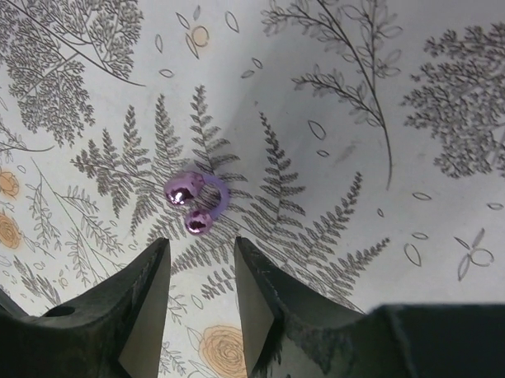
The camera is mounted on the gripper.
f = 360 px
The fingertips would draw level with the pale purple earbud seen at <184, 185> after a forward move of 22 millimeters.
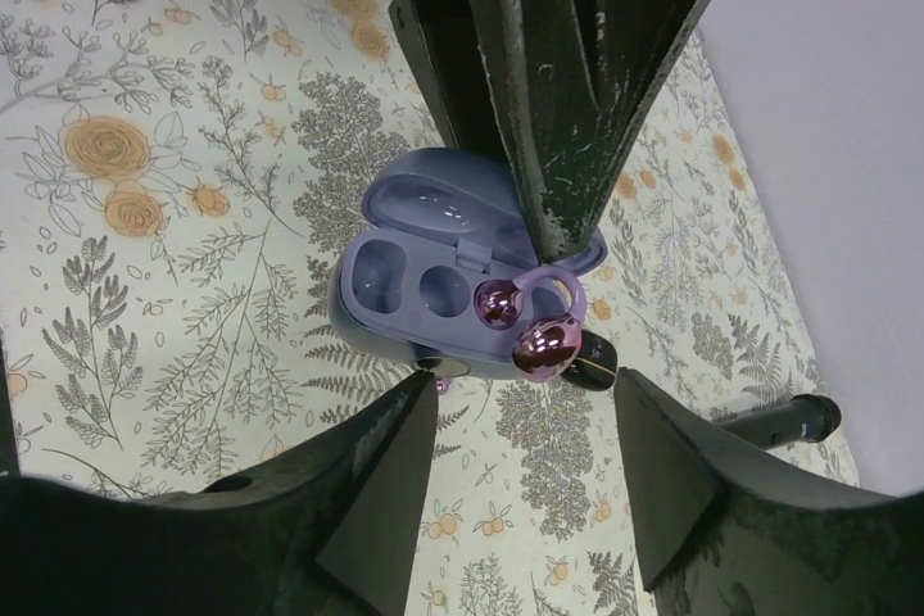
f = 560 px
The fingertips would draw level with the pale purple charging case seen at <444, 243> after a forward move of 23 millimeters.
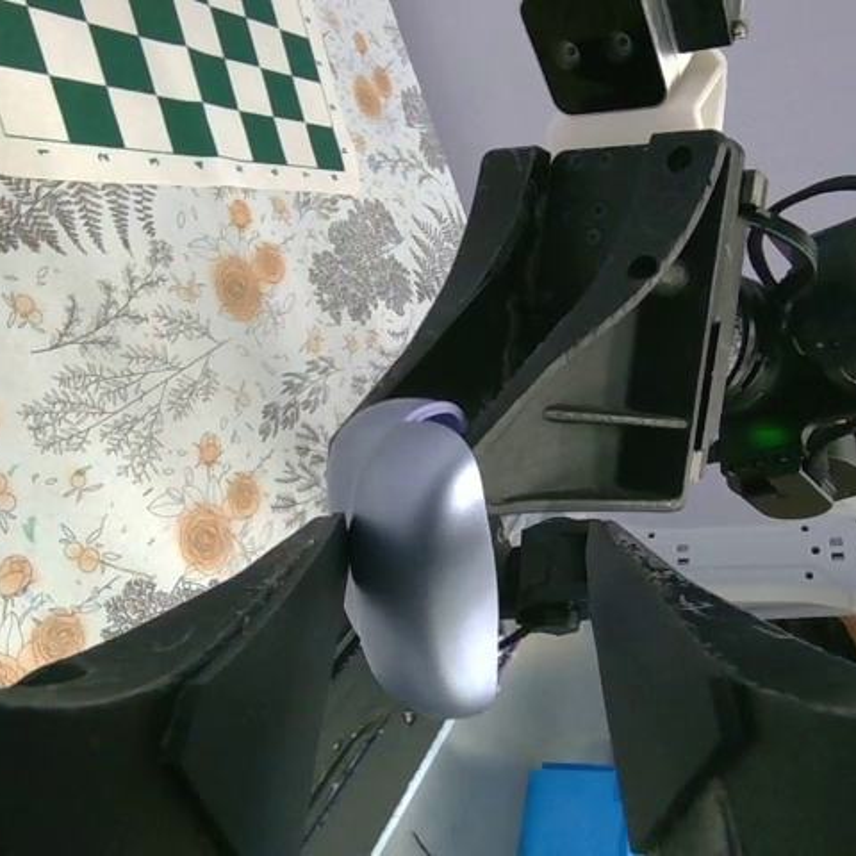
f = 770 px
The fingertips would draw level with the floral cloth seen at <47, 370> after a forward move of 198 millimeters.
